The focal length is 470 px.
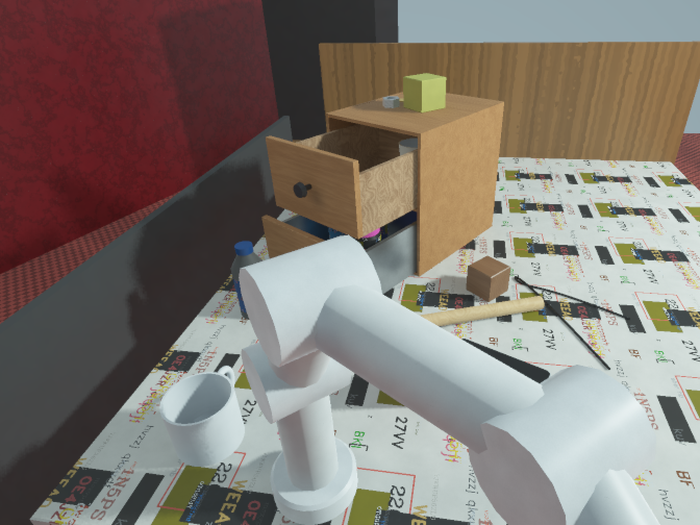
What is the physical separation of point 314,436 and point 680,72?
58.35 inches

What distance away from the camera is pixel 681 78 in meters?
1.309

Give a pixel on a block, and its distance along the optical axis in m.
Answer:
(488, 278), 0.855 m

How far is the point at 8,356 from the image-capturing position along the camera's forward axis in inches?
28.46

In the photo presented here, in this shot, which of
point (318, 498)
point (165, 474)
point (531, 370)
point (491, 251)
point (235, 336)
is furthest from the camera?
point (491, 251)

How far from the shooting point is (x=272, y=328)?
0.329 metres

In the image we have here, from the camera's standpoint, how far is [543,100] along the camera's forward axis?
1434 mm

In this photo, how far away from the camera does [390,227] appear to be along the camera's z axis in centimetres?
112.0

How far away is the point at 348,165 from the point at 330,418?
39.4 cm

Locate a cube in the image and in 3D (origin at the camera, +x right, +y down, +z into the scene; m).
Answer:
(424, 92), at (0.148, -0.335, 0.917)

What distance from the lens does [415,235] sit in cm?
92.9

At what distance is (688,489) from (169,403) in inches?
25.82

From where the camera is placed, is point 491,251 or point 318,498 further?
point 491,251

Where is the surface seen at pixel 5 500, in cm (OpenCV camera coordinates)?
(-49.6, 34.5, 73.3)

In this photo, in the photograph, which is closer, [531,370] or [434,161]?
[531,370]

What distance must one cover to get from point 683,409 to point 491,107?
0.646 m

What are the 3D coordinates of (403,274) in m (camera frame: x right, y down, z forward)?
(0.110, 0.024, 0.945)

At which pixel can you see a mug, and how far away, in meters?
[200,405], 0.689 meters

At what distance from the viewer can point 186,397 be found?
67.0cm

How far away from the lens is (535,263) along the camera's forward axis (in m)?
0.983
